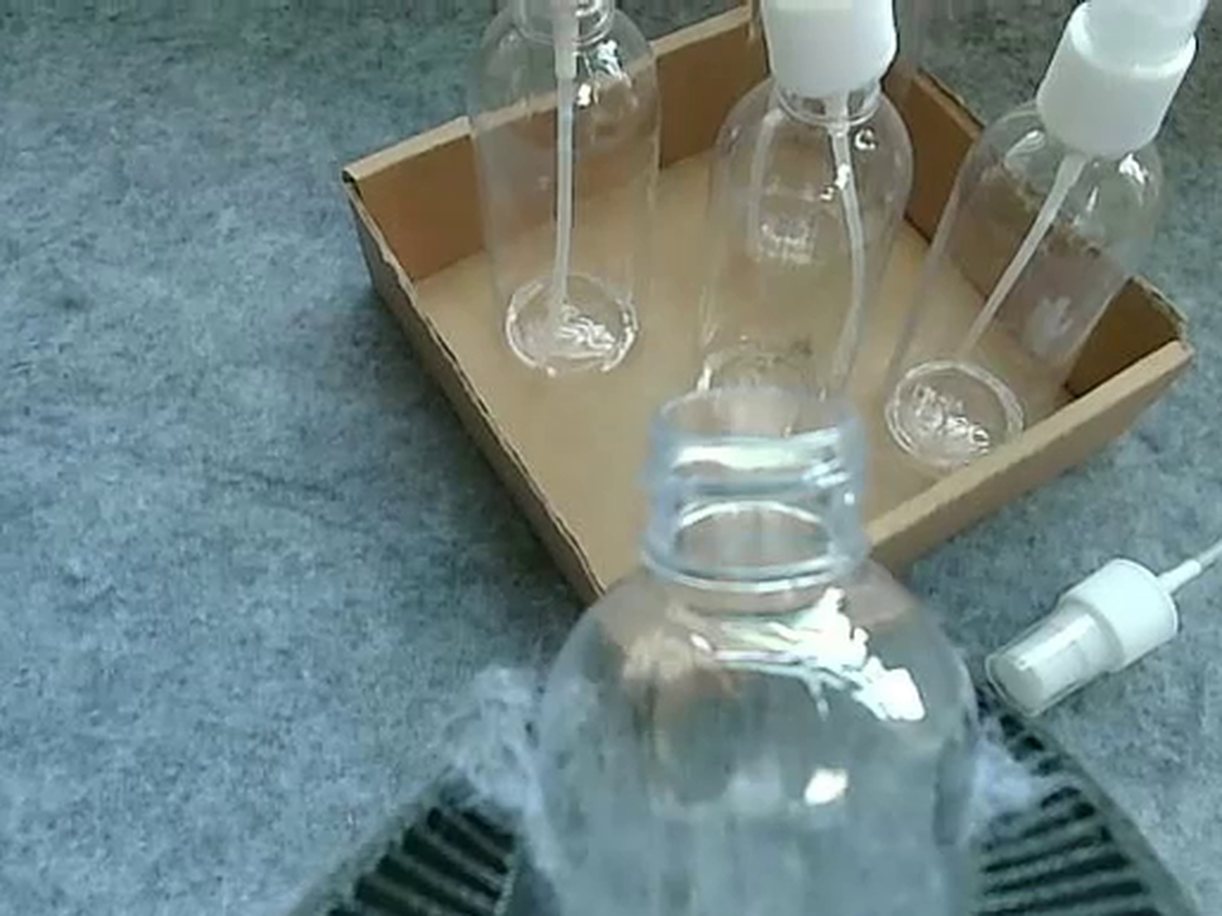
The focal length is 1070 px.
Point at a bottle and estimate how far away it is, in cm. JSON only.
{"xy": [561, 84], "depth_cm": 21.7}
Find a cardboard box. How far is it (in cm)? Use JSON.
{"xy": [565, 440], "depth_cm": 28.5}
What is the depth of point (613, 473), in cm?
28.1
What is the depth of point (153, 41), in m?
0.35
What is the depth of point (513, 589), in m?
0.27
